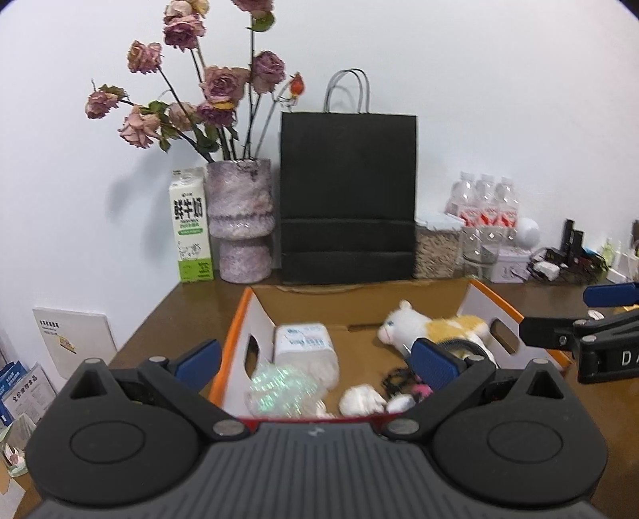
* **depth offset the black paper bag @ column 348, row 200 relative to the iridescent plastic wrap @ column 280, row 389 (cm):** 30.5
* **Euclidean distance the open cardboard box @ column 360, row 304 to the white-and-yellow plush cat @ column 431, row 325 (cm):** 11.8
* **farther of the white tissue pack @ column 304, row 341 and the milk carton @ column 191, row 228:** milk carton
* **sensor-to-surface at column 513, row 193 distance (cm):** 60.6
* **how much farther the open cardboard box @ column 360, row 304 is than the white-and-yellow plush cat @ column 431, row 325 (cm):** 9.2
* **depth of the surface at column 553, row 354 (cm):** 22.6
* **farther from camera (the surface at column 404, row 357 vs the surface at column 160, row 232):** surface at column 160, row 232
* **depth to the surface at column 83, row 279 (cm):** 69.6
